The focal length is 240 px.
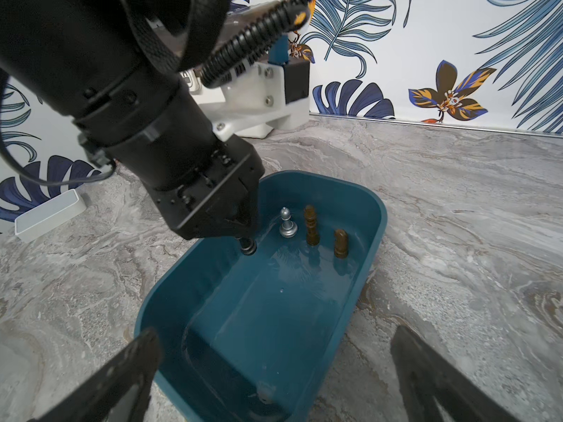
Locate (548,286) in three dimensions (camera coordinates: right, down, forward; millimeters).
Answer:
(259, 68, 234)

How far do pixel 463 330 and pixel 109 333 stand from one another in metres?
0.362

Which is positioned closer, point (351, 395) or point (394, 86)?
point (351, 395)

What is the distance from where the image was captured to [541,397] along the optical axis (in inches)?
7.11

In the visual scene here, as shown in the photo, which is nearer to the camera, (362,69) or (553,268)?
(553,268)

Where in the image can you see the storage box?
[376,226]

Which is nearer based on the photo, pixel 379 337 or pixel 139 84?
pixel 139 84

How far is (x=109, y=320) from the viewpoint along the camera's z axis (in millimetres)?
276

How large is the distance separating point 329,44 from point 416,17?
0.563 feet

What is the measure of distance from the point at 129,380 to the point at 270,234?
25.6 cm

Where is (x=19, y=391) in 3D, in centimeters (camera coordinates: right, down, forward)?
(-26.2, 16.9, 23.5)

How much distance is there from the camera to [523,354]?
20.0cm

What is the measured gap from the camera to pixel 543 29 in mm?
347

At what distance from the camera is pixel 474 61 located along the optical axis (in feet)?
1.327

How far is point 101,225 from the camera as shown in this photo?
0.405 metres

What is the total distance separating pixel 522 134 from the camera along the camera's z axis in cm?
41.5

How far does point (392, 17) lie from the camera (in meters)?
0.428

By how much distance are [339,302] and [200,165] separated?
19.1cm
